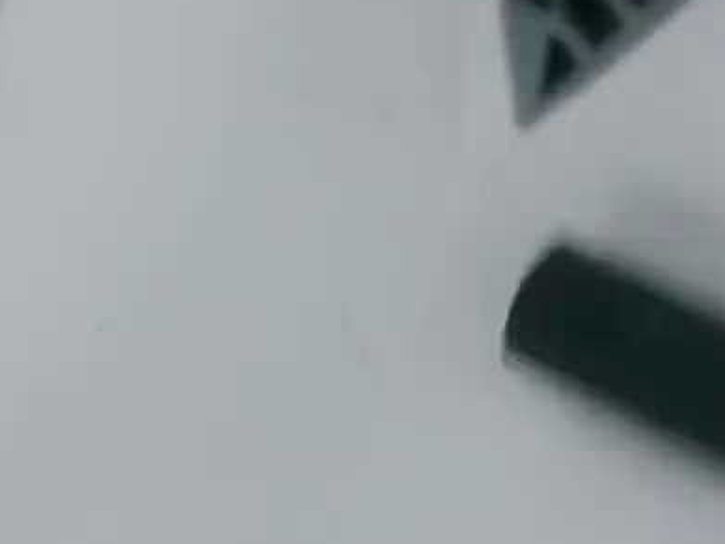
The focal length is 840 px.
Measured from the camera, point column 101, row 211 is 8.5 inches away.
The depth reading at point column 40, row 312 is 8.2 inches.
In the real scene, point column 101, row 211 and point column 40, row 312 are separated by 1.2 inches, point to point.
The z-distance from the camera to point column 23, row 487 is 8.0 inches.
